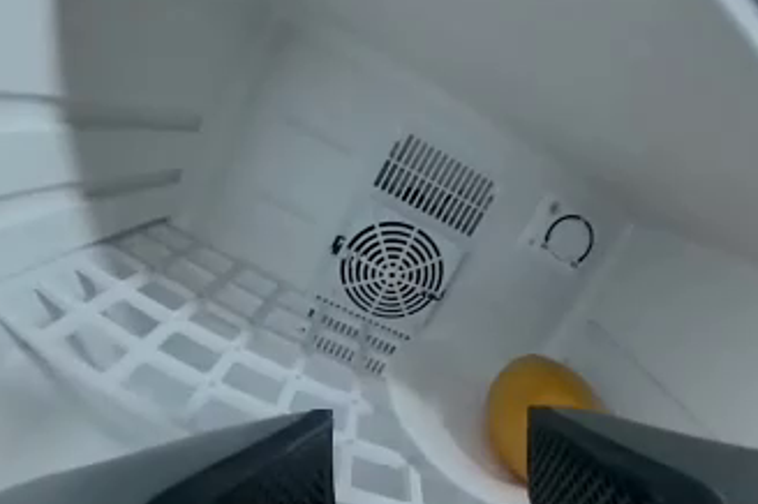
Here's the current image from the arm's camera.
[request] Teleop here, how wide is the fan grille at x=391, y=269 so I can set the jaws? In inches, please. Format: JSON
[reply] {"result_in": 3.2}
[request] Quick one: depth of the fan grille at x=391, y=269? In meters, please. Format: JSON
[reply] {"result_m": 0.262}
